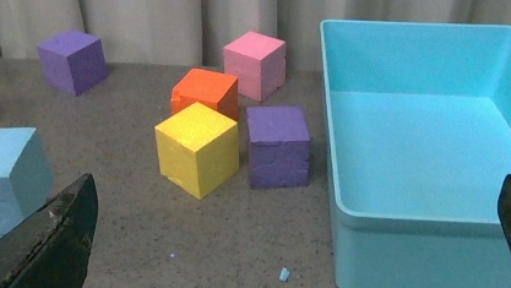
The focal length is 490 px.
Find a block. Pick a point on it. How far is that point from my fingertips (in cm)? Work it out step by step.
Where the fingertips would meet: at (286, 188), depth ≈ 10.0 cm
Block: at (196, 140), depth ≈ 46.5 cm
Ahead = object depth − fingertip depth = 46.5 − 10.0 = 36.5 cm
Right of the fingertips ≈ -5.7 cm
Down from the fingertips ≈ 3.6 cm
Distance = √(ahead² + right² + down²) = √(36.5² + (-5.7)² + 3.6²) = 37.1 cm
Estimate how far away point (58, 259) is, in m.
0.08
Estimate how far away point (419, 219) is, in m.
0.32
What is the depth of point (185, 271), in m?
0.41
